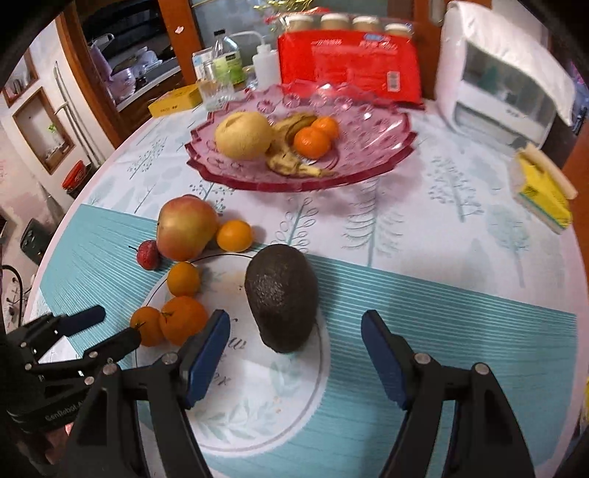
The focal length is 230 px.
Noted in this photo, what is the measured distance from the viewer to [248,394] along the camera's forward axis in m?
0.158

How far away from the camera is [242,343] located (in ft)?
0.592

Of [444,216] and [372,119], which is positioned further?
[372,119]

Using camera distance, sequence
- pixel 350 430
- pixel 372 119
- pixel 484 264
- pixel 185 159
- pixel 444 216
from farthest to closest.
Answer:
1. pixel 185 159
2. pixel 372 119
3. pixel 444 216
4. pixel 484 264
5. pixel 350 430

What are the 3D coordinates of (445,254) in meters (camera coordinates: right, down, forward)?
(0.159, 0.002, 0.199)

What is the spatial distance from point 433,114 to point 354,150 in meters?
0.278

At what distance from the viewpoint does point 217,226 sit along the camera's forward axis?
20.9 cm

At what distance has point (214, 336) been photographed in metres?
0.091

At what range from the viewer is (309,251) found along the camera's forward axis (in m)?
0.218

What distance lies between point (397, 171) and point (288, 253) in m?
0.205

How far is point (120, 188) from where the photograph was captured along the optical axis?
32.9cm

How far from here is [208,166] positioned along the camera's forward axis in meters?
0.215

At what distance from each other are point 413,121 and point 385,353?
1.391 ft

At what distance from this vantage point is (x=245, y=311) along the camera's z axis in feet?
0.639

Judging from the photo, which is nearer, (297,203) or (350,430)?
(350,430)

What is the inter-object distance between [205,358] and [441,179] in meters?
0.328

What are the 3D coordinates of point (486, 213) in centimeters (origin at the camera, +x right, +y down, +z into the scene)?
(25.7, -5.3, 21.7)
